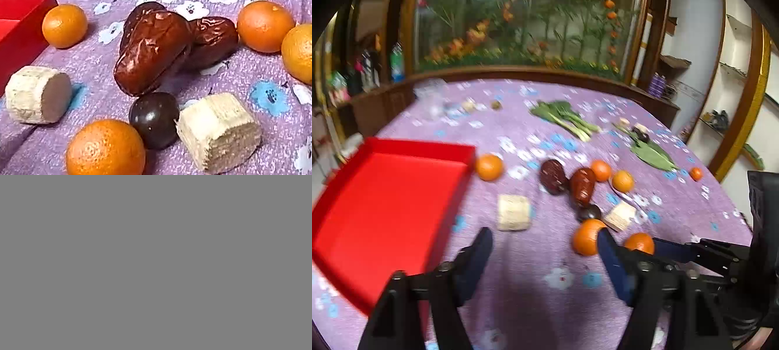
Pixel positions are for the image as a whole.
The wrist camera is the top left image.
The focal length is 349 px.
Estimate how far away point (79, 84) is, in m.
0.215
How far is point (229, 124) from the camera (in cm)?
13.3
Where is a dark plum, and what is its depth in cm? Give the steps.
Location: (153, 118)
Edge pixels: (154, 92), (154, 149)
Span in pixels = 149 - 92 = 57 px
Physical span ~ 2.8 cm
Depth = focal length * physical span / span in pixels = 349 * 2.8 / 57 = 17.1 cm
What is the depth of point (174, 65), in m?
0.172
